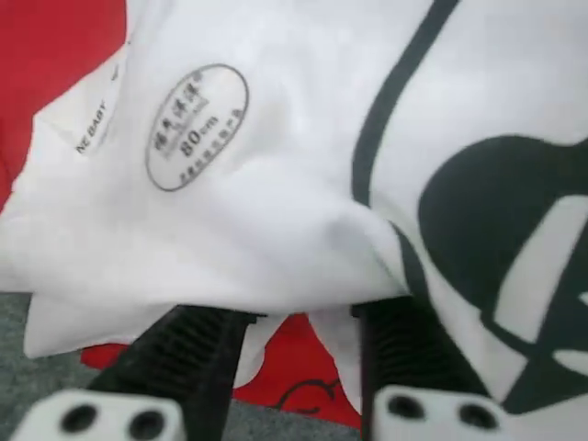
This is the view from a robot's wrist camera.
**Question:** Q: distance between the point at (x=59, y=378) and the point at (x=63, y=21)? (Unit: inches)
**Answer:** 5.8in

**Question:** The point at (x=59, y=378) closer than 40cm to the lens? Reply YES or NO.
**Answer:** YES

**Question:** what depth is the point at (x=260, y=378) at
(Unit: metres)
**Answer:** 0.184m

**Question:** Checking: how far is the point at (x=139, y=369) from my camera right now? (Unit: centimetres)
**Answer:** 8.4cm

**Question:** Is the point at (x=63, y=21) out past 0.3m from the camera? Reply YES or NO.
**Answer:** NO

